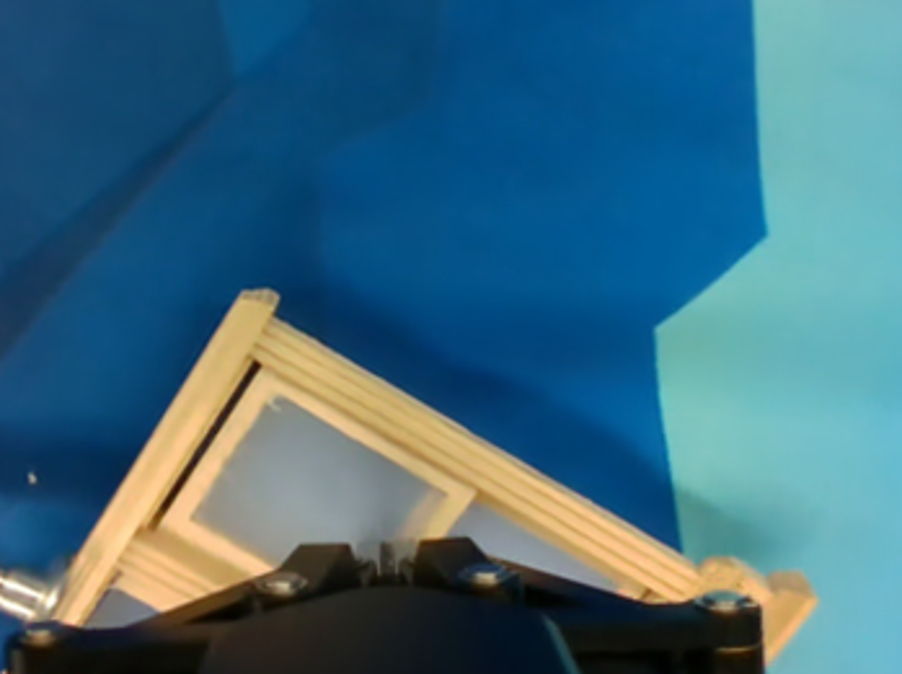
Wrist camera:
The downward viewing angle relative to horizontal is 69°.
